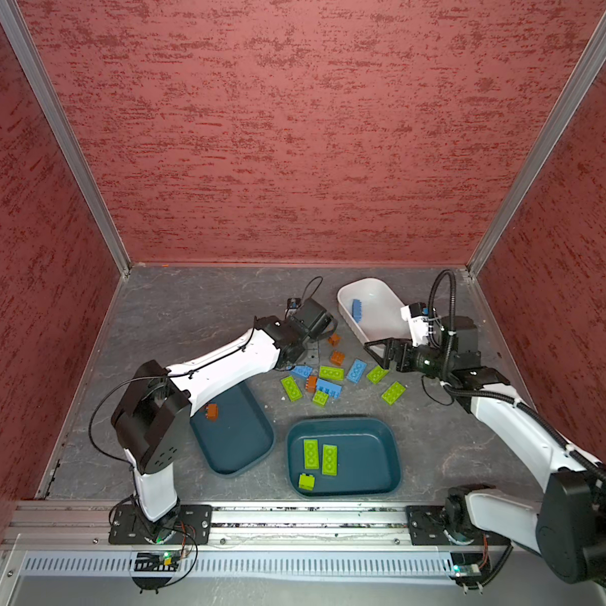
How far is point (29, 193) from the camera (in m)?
0.813
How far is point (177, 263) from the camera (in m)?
1.283
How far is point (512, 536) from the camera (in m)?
0.546
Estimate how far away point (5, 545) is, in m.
0.732
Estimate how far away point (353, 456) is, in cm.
84.3
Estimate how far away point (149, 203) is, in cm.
109.6
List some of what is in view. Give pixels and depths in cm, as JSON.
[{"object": "green small brick", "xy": [305, 482], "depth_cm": 78.7}, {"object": "blue long brick", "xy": [356, 307], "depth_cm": 112.3}, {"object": "aluminium front rail", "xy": [48, 526], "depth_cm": 75.9}, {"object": "blue long brick", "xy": [358, 367], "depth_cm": 99.7}, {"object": "blue long brick", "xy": [331, 389], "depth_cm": 93.0}]
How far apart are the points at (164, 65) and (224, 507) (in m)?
0.972
